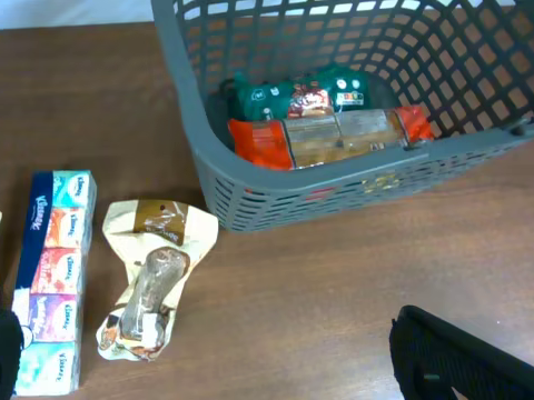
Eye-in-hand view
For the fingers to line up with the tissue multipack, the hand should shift 0.190 m left.
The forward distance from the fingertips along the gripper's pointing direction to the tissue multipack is 0.268 m.
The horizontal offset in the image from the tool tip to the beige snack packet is 0.083 m left.
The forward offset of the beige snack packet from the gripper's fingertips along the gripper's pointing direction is 0.288 m.
